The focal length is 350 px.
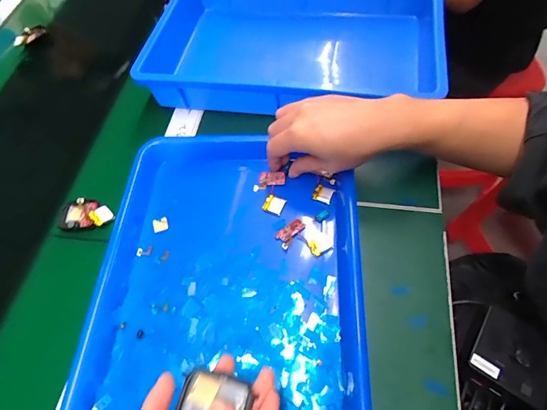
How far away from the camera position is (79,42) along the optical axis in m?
1.126

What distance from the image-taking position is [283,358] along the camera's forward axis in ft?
1.034

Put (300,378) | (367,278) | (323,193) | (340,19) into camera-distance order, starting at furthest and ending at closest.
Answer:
(340,19)
(323,193)
(367,278)
(300,378)

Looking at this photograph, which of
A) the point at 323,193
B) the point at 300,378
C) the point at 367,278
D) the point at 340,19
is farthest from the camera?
the point at 340,19

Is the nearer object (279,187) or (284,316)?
(284,316)

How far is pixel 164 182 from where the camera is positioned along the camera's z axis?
406mm

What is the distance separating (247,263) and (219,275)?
31mm

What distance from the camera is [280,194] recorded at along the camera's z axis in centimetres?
39.6

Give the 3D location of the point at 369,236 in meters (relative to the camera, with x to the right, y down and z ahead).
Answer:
(0.101, 0.033, 0.374)

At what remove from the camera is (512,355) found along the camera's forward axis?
0.351 m

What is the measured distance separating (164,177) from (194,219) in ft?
0.198

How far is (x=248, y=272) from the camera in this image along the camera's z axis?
1.175ft

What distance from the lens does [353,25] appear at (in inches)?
21.26

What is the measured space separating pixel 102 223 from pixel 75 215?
42mm

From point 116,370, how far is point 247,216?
0.192 metres

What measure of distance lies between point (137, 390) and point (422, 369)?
0.249 m

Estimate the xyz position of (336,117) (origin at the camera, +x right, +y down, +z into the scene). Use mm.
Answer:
(59, -81, 330)

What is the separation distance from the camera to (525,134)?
0.325 metres

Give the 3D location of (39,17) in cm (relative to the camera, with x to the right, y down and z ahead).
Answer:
(-76.6, -61.3, 116.0)

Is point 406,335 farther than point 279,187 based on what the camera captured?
No

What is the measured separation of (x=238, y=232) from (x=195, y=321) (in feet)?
0.333

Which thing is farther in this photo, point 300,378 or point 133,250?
point 133,250

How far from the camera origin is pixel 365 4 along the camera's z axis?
0.523 meters
